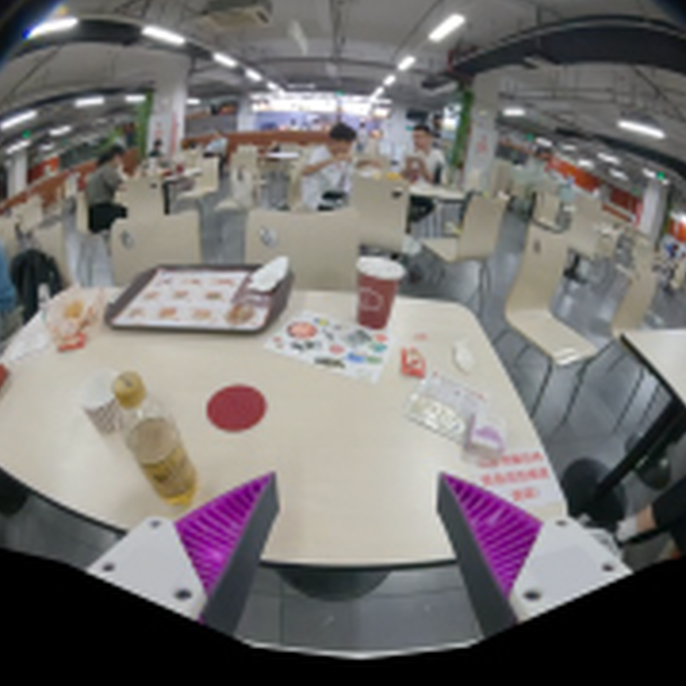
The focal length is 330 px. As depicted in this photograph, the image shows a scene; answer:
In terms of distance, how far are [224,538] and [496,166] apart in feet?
22.56

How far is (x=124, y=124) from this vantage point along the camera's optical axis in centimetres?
438.4

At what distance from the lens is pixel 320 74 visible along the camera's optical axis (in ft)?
17.83

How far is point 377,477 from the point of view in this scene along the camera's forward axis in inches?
15.69

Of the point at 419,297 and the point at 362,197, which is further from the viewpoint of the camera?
the point at 419,297

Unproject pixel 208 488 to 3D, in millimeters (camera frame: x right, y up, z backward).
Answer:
(-167, -176, -359)

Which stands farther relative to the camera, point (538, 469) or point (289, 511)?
point (538, 469)

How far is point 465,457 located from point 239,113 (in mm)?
7877

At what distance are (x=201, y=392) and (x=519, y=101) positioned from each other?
8032mm

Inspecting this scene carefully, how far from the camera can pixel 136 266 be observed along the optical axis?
0.95 metres

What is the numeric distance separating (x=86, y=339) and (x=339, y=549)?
0.65 metres

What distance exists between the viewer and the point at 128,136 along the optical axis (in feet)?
15.00

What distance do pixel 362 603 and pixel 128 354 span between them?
3.130 feet

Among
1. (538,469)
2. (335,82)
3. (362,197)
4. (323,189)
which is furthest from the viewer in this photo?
(335,82)

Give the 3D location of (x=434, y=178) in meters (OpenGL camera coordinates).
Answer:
(0.776, 1.440, -2.580)

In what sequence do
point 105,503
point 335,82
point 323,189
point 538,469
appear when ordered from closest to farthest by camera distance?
1. point 105,503
2. point 538,469
3. point 323,189
4. point 335,82

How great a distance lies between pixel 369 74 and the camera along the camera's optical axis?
537.1cm

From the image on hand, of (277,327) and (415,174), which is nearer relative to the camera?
(277,327)

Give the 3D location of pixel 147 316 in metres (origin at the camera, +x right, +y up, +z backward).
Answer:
(-0.425, 0.061, -0.636)

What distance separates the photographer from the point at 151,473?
284mm

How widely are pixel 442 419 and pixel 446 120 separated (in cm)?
758.7

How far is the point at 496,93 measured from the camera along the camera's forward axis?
459.0 cm

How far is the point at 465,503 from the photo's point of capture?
0.358 ft
